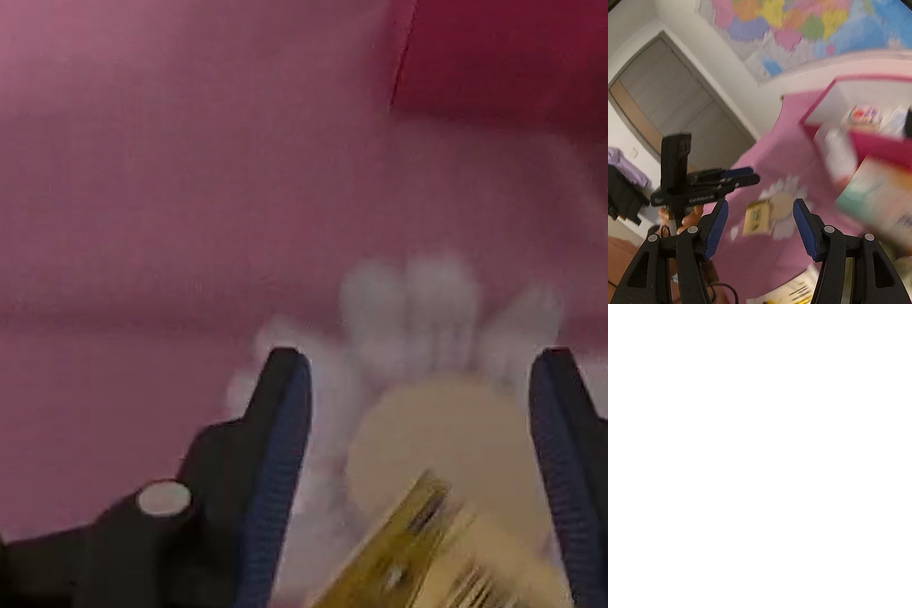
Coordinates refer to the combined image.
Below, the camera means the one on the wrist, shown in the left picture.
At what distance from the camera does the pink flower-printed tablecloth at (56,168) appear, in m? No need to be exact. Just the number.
0.23
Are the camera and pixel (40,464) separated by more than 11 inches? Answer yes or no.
No.
